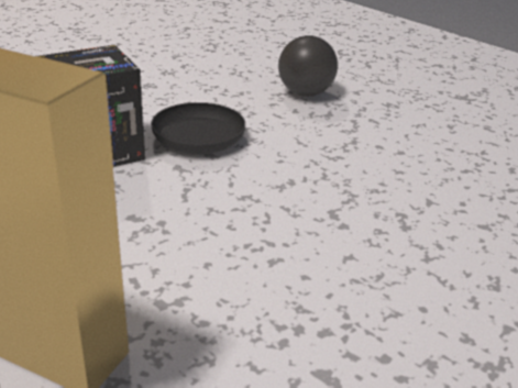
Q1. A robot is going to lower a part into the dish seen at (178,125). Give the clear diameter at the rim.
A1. 69 millimeters

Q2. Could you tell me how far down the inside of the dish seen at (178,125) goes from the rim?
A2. 11 millimeters

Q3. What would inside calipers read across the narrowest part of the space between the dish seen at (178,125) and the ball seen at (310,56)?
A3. 65 millimeters

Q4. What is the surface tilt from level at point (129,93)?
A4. 90°

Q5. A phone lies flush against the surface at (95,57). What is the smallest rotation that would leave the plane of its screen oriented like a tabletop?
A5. 0°

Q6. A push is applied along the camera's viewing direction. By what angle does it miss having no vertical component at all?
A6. 33°

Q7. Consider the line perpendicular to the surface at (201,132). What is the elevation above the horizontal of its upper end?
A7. 90°

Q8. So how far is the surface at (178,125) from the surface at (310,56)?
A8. 126 millimeters

